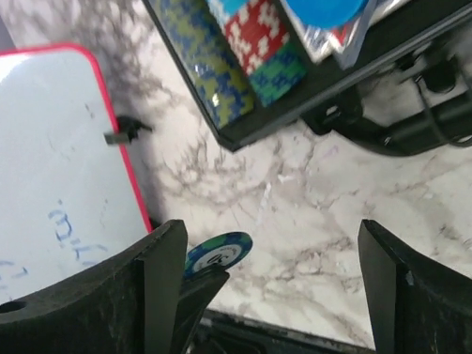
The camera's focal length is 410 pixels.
<question>20 cm forward along the gripper axis — would that still leave it short of the poker chip at pixel (257, 34)? Return a boolean.</question>
<answer>false</answer>
<question>The gripper needs to line up with the poker chip at pixel (257, 34); what side-to-side move does that take?</question>
<answer>1.2 cm to the left</answer>
